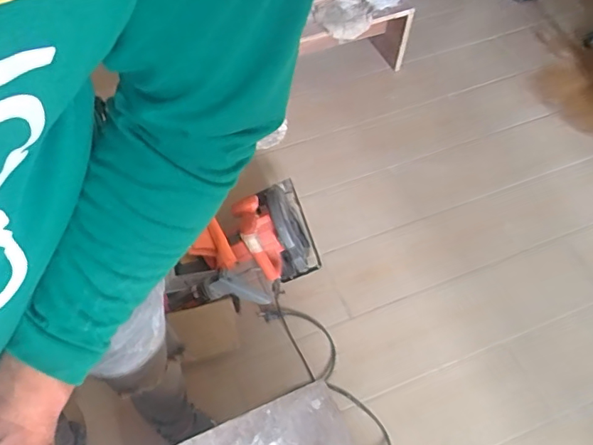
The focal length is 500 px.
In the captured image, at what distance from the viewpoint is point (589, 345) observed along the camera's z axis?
1.194 metres

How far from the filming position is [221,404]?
116.1 cm

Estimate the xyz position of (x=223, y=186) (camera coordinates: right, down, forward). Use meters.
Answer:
(-0.053, -0.026, 0.356)

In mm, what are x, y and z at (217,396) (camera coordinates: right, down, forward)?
(-190, 417, 1166)

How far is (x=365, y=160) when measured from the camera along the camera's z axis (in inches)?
72.11

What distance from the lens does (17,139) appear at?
19.0 centimetres

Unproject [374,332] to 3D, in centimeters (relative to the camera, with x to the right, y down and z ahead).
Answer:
(19.7, 27.9, 126.7)

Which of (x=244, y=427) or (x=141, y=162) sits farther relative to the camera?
(x=244, y=427)

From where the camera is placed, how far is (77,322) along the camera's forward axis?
0.335 m

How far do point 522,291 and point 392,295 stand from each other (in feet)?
1.173

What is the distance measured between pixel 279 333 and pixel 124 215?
0.942 metres

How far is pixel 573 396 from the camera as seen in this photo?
3.682 feet

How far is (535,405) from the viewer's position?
1136 mm

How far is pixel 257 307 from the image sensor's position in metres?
1.257

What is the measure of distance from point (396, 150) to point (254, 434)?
1.406 meters

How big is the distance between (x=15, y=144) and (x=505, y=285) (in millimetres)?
1365

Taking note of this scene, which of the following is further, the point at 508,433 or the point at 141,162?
the point at 508,433

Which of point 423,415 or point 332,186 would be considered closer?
point 423,415

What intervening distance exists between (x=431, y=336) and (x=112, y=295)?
1106 millimetres

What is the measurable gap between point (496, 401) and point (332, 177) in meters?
0.964

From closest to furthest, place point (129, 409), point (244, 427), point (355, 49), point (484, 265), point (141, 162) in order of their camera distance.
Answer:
point (141, 162)
point (244, 427)
point (129, 409)
point (484, 265)
point (355, 49)

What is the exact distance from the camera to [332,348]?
120.9 centimetres

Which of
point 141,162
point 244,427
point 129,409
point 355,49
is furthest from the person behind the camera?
point 355,49
